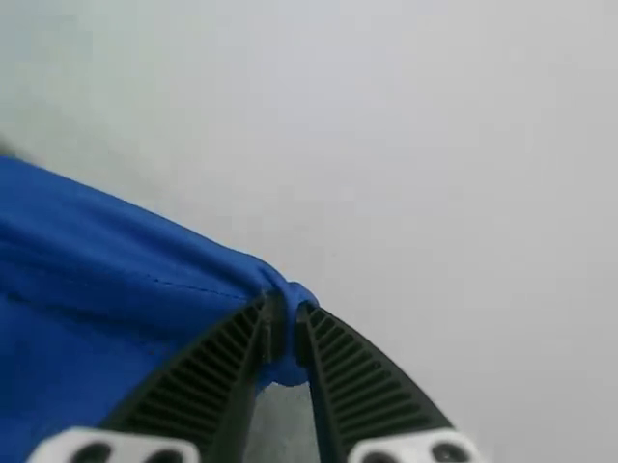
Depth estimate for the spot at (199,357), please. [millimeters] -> 100
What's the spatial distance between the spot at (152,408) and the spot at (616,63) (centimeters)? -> 35.6
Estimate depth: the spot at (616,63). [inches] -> 11.8
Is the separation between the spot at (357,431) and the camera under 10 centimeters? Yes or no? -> yes
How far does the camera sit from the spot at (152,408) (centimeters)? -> 8.3
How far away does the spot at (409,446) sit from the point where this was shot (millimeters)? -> 72
